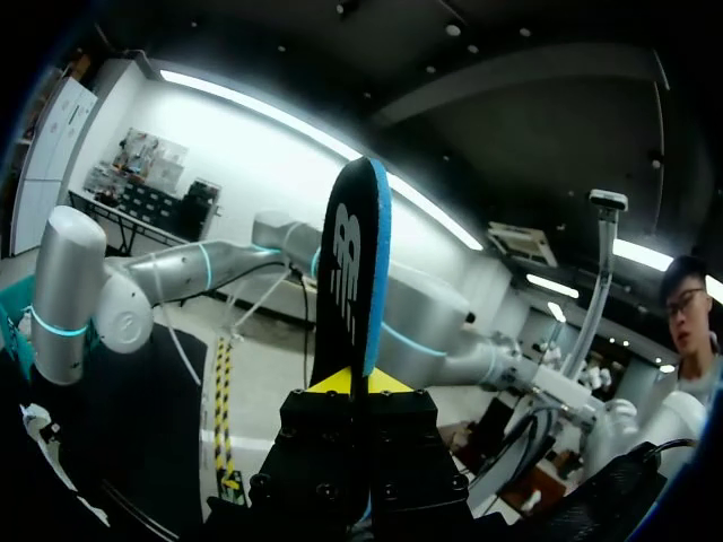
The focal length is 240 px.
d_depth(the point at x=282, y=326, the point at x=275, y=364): 0.93 m
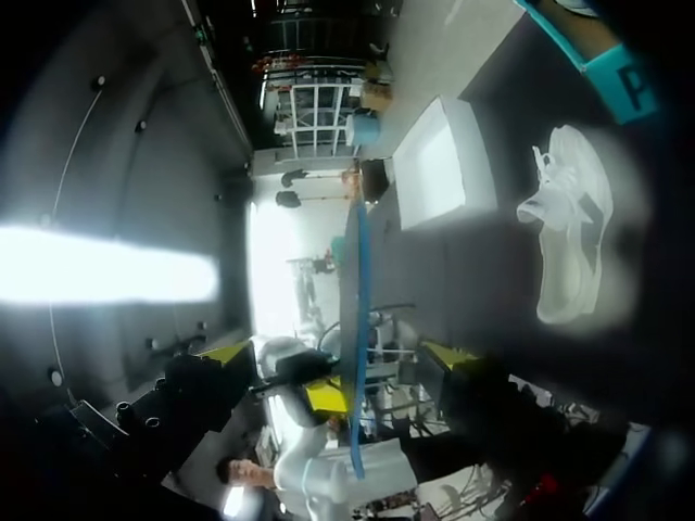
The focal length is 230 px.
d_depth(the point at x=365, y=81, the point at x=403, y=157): 1.83 m
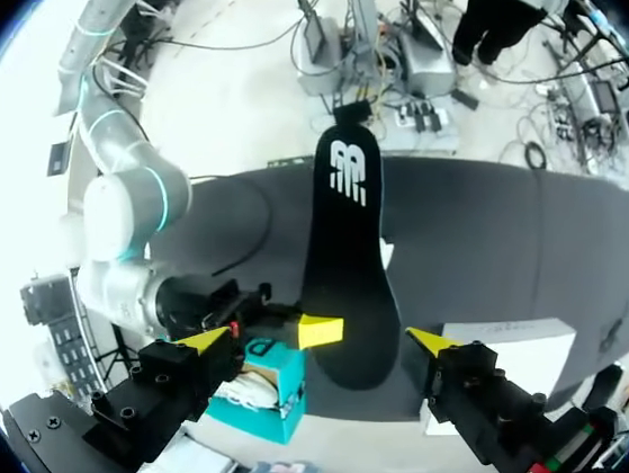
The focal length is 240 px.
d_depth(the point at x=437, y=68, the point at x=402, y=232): 0.29 m
